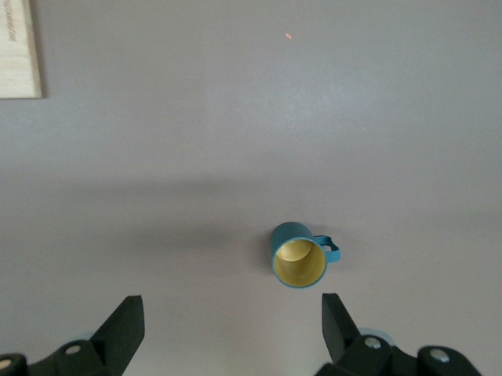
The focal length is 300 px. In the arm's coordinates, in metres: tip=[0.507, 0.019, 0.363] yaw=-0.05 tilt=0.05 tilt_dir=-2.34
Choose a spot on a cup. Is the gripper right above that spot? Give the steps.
Cup: pixel (300, 260)
Where the gripper would land: (252, 190)
Error right in the image ≈ 0.085 m
Error up in the image ≈ -0.124 m
Image right, in the arm's axes = (cos(yaw), sin(yaw)) = (cos(-0.05), sin(-0.05)) = (0.999, -0.050)
Image up, in the arm's axes = (-sin(yaw), cos(yaw)) = (0.050, 0.999)
Move = error right × image right + error up × image up = 0.085 × (0.999, -0.050) + (-0.124) × (0.050, 0.999) = (0.079, -0.128) m
Goal = tip + move = (0.507, 0.019) + (0.079, -0.128) = (0.586, -0.109) m
Distance to move = √(0.079² + (-0.128)²) = 0.150 m
Lined up (within 0.02 m)? 0.150 ≥ 0.02, so no
